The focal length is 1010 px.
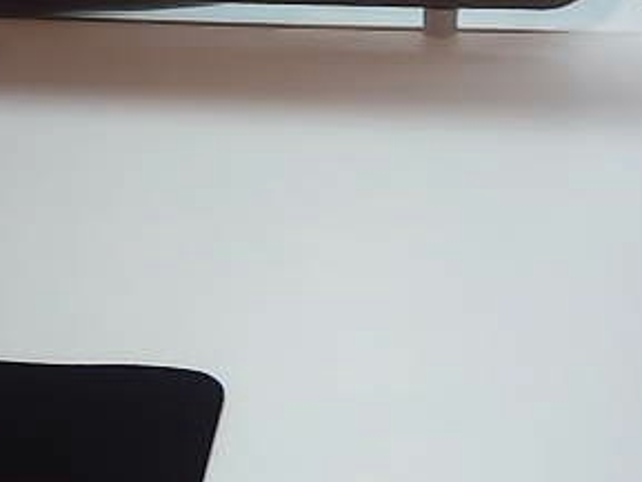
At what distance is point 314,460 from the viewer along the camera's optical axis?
0.427 meters

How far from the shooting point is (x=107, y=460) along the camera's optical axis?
0.428 metres

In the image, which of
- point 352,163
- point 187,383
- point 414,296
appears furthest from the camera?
point 352,163

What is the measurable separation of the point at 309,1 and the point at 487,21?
0.125 metres

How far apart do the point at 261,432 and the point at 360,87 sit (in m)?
0.294

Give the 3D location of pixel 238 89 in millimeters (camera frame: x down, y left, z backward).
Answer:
(-97, 54, -669)

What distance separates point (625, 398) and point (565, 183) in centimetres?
16.4

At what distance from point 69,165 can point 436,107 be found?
0.746ft

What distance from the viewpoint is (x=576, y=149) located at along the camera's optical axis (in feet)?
1.966

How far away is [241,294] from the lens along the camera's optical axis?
51.3 cm

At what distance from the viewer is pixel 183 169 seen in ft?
1.975

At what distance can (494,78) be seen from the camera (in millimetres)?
666

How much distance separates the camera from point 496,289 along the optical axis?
508 millimetres

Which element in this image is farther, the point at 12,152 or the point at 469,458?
the point at 12,152

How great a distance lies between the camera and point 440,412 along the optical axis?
17.58 inches

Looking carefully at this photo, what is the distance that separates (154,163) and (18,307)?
13.6 centimetres

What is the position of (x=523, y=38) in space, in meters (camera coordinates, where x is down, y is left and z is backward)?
(-0.135, -0.136, -0.703)

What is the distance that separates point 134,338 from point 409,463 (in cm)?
15.3

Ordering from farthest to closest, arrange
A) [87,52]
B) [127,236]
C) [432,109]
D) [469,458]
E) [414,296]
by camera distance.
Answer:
[87,52] → [432,109] → [127,236] → [414,296] → [469,458]

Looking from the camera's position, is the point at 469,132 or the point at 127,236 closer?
the point at 127,236

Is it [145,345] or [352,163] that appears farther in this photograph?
[352,163]

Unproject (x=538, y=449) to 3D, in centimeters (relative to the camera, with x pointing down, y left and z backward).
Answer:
(8.9, -9.3, -42.7)

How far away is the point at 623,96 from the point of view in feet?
2.107
